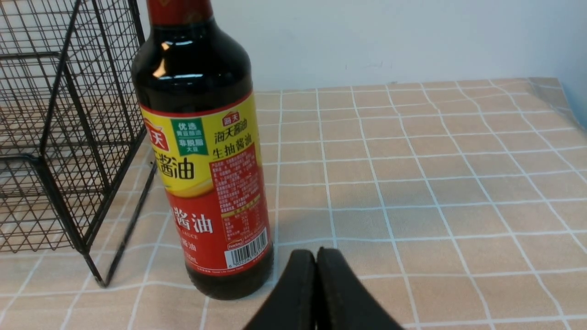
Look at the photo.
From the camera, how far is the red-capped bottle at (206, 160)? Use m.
0.215 metres.

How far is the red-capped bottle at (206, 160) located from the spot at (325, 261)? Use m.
0.127 metres.

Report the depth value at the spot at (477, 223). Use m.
0.363 metres.

